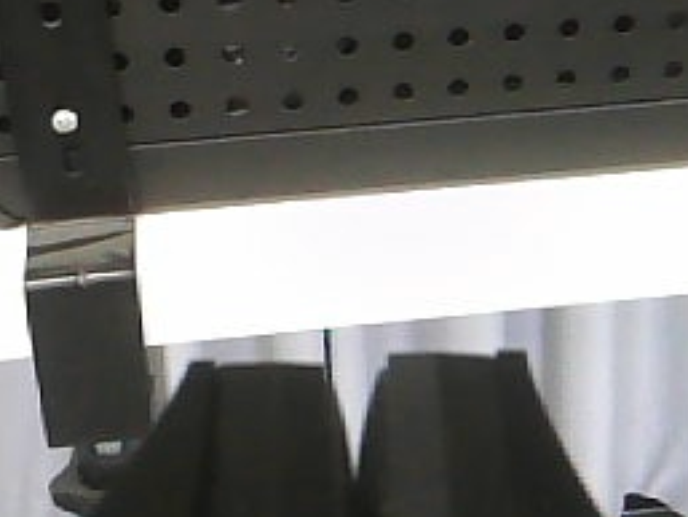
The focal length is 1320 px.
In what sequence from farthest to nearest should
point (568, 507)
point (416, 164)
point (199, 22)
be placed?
point (416, 164) → point (199, 22) → point (568, 507)

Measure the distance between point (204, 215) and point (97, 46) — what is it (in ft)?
0.20

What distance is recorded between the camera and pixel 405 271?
37.5 cm

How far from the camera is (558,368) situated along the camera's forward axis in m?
1.29

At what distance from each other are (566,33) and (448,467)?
28.9cm

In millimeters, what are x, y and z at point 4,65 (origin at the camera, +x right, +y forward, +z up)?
(-91, 350, 52)

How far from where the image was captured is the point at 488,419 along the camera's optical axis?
10.6 centimetres

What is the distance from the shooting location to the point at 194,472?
3.81 inches

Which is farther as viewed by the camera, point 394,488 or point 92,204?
point 92,204

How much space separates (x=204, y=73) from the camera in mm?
362

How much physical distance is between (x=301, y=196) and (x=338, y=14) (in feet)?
0.19

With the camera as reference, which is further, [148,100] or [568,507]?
[148,100]

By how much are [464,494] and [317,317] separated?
0.28 meters

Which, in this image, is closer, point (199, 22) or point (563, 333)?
point (199, 22)

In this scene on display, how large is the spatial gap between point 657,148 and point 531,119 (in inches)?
1.63

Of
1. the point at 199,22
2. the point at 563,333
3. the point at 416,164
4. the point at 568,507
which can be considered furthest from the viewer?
the point at 563,333

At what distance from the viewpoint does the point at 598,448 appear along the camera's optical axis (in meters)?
1.32

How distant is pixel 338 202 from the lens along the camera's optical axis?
0.39m

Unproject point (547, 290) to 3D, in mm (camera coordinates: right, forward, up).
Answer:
(58, 375, -9)

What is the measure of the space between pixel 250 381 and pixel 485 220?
0.28 metres

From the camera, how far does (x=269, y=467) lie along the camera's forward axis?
0.10 metres

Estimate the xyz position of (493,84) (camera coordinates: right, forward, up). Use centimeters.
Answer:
(4.3, 37.4, 5.0)

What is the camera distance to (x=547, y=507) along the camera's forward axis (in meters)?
0.09
